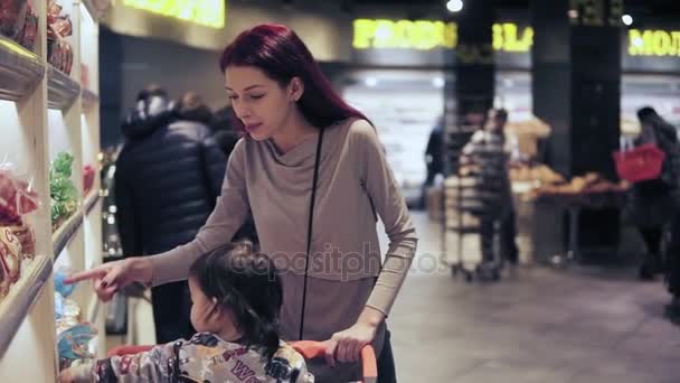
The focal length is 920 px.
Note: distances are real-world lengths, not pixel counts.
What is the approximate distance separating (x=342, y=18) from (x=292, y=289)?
11157 millimetres

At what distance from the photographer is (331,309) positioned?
2172 mm

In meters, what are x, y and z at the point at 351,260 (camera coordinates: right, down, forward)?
(0.03, 0.16, 2.16)

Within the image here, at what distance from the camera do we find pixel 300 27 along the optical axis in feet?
39.7

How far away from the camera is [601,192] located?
9.24 meters

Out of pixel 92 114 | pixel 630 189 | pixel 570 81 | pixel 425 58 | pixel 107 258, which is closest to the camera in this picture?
pixel 92 114

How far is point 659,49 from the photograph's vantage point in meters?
9.48

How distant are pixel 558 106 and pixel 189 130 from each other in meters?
6.91

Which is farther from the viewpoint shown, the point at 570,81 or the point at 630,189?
the point at 570,81

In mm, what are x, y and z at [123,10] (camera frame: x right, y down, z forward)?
(-1773, -1480, 7551)

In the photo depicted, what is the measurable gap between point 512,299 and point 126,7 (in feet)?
13.0

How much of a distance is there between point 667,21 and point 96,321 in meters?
7.39

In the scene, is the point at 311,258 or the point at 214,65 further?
the point at 214,65

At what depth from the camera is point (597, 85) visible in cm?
994

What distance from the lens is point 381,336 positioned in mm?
2221

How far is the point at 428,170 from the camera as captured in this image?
14.9 m

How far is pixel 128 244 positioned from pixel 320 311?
86.4 inches

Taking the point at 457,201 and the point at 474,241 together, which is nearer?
the point at 457,201

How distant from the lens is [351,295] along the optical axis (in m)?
2.18

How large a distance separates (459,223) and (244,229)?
16.8 ft

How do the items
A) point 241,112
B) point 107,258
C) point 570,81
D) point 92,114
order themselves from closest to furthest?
point 241,112 < point 92,114 < point 107,258 < point 570,81

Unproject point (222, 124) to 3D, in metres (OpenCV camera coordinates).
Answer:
(-0.62, -0.35, 4.82)

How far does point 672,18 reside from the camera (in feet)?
29.5
